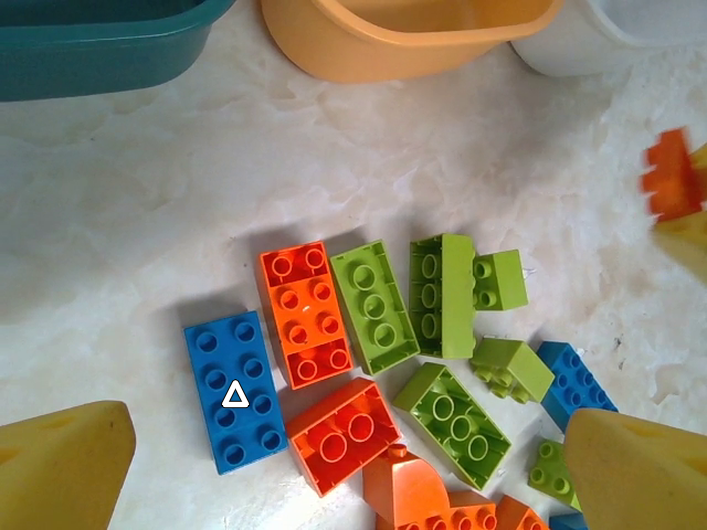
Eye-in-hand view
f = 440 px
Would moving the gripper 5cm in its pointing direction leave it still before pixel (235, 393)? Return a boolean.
true
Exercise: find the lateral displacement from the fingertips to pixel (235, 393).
left by 4.8cm
